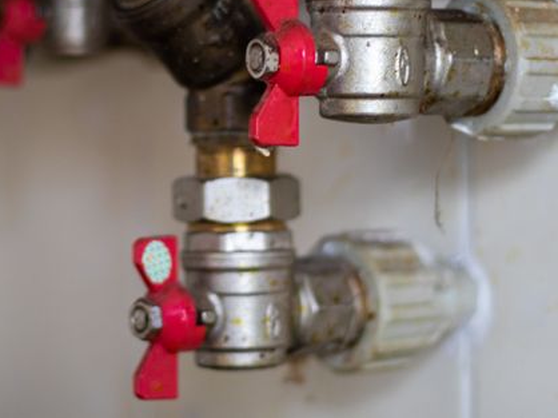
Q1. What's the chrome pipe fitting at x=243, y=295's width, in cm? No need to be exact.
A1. 3 cm

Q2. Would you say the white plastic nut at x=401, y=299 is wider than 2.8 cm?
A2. yes

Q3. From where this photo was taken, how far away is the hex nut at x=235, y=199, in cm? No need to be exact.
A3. 72 cm

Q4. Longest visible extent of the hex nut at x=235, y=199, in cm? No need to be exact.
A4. 4 cm

